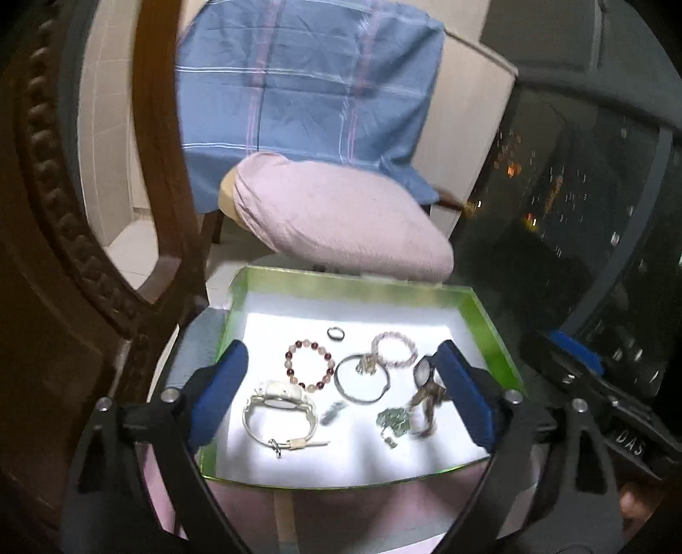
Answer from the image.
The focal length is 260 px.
The 3D distance between the green stone pendant located at column 392, row 419 and the pink cushion located at column 341, row 222 comes to 10.2 inches.
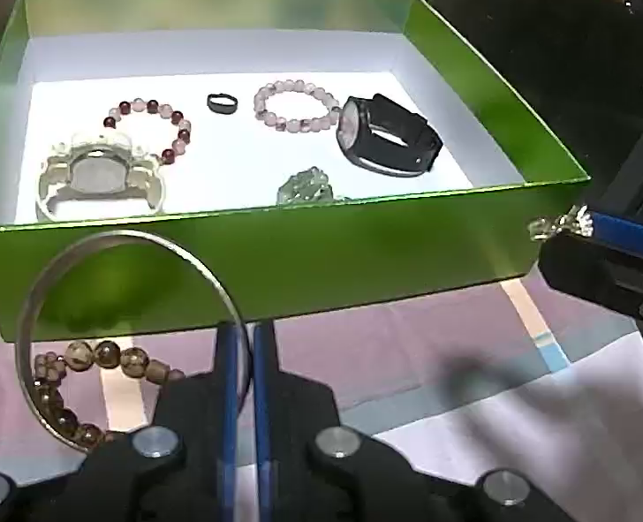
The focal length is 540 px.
The 3D distance between pixel column 2, row 391 and pixel column 212, row 182 comes to 6.2 inches.
